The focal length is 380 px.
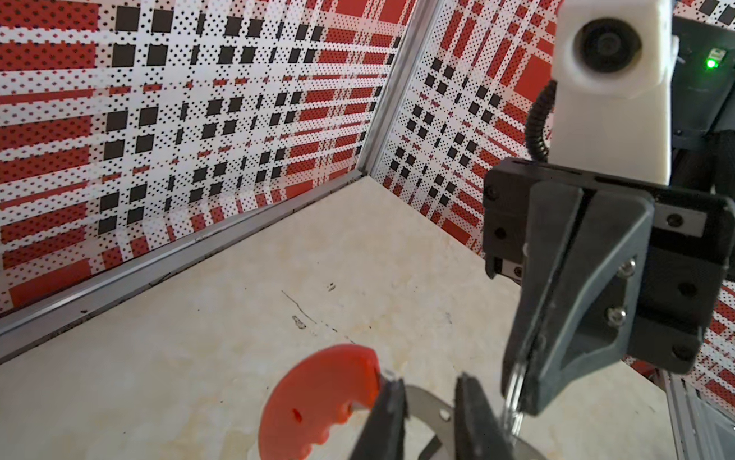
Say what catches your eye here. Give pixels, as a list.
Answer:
- red segment (313,411)

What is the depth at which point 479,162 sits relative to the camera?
2.482 feet

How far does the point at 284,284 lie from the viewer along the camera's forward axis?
1.837 ft

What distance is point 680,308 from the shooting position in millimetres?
141

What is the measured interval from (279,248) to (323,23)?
12.42 inches

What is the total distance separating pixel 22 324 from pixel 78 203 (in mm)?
117

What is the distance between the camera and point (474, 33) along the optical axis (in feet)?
2.199

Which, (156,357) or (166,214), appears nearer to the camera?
(156,357)

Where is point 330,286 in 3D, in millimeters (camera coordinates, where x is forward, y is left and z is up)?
(583, 47, -74)

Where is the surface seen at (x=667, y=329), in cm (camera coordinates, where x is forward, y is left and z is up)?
(14.2, -12.3, -3.9)

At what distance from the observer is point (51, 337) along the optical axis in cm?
43.7

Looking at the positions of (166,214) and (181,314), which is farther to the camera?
(166,214)

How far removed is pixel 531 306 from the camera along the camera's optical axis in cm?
11.6

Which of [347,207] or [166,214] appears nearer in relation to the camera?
[166,214]

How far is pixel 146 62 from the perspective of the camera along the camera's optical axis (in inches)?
15.64

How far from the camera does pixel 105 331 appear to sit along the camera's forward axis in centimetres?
44.8

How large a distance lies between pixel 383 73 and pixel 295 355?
511 mm

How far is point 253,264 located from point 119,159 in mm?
196
